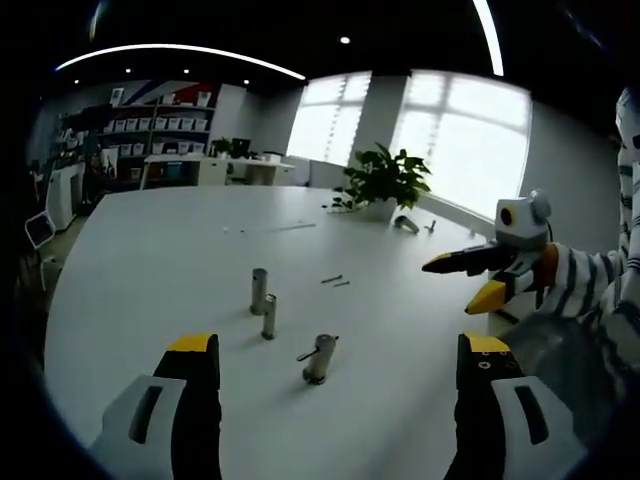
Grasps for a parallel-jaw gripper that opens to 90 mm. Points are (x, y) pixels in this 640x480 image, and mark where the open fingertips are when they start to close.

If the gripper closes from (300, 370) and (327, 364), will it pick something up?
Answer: No

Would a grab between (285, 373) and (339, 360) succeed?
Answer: Yes

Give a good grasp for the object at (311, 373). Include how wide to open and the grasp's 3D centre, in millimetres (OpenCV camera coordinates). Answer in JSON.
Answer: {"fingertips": [[304, 346], [337, 371]], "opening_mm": 43, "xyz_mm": [-14, 114, 187]}

